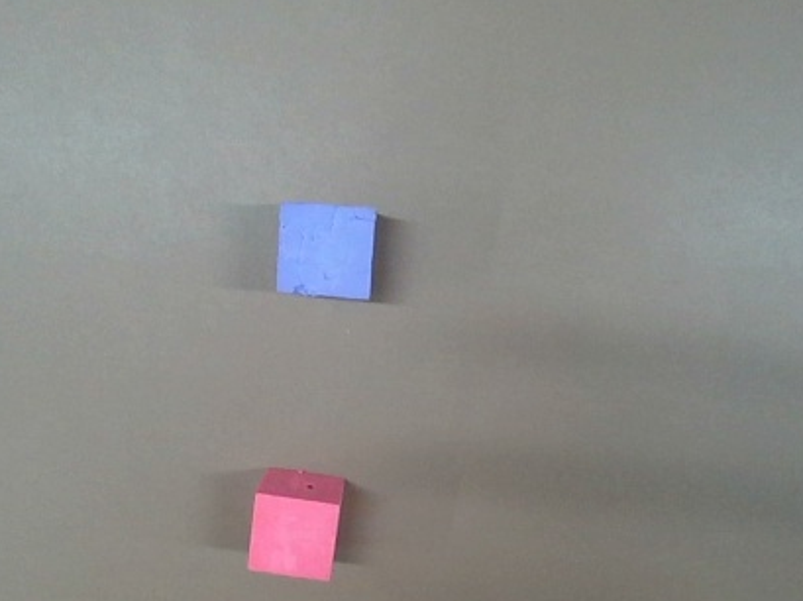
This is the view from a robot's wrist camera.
- On the screen, to get to the purple-blue cube located at (328, 252), which vertical direction does the red cube located at (295, 527) need to take?
- up
- Is the red cube located at (295, 527) narrow enough for the robot's fingers, which open to 3 centimetres?
- no
